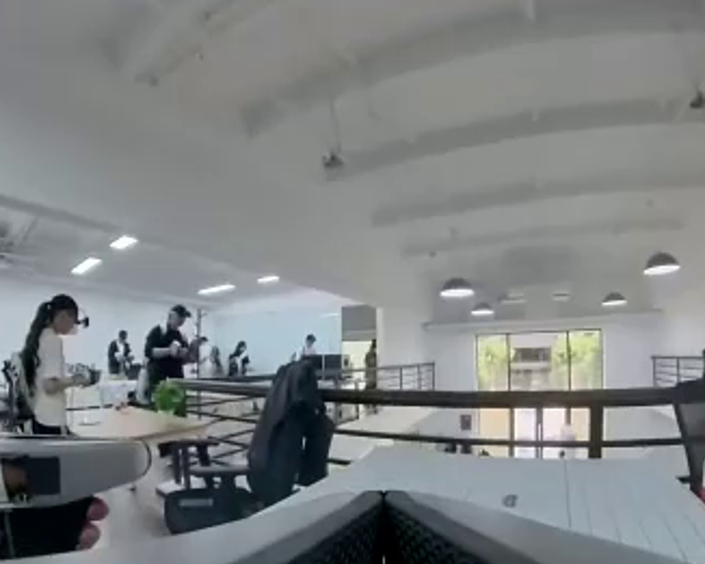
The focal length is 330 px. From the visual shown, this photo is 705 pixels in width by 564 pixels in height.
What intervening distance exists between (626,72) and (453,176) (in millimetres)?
2198

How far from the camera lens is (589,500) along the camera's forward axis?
64.3cm

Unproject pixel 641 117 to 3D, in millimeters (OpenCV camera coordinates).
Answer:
(2848, -1788, 2468)

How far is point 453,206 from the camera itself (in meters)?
4.401

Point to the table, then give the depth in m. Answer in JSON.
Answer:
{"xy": [602, 500], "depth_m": 0.626}

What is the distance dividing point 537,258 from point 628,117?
9.815 ft

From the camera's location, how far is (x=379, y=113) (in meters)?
3.052

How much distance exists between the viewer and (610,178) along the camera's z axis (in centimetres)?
344.6

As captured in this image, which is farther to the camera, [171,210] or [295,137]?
[295,137]

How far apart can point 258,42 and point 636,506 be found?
10.787 feet

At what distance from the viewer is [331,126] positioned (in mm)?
3220

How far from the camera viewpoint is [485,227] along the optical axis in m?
4.860

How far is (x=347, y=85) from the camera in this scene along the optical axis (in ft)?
8.850

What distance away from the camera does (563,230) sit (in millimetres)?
4551

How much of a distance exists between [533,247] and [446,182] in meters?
2.269

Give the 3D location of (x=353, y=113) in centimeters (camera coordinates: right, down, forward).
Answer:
(-1.0, -164.4, 306.1)

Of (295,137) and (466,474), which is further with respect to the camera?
(295,137)

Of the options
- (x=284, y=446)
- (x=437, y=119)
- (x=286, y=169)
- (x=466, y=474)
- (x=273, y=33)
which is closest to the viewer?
(x=466, y=474)
